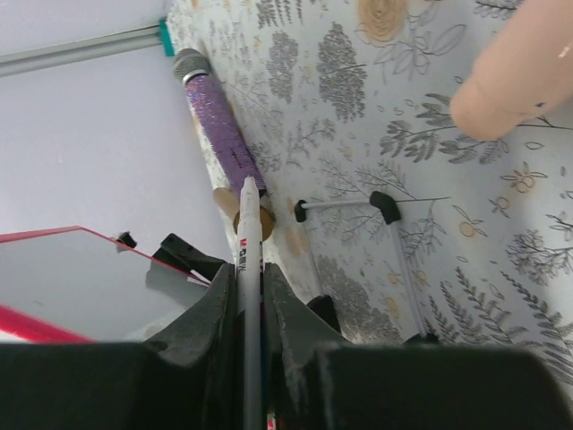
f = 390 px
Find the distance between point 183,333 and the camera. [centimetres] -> It's about 7.7 centimetres away.
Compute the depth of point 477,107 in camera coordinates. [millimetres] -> Somewhere near 146 millimetres.
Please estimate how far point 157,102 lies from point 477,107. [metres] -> I get 0.778 metres.
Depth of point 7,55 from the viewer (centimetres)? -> Depth: 66.8 centimetres.
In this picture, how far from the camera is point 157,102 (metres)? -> Approximately 0.812 metres.
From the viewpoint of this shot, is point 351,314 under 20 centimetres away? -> No
